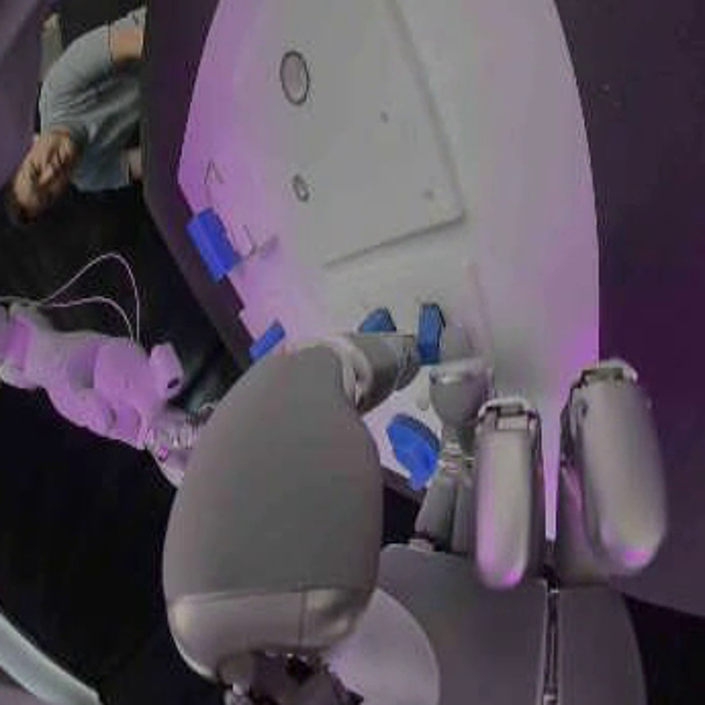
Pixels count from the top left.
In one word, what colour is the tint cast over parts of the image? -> Purple
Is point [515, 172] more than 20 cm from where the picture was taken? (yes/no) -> no
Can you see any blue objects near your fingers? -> Yes, there are blue objects near my fingers.
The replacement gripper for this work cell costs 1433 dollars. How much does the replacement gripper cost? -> The replacement gripper costs 1433 dollars.
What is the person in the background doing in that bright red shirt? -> The shirt is grey-blue, not red.
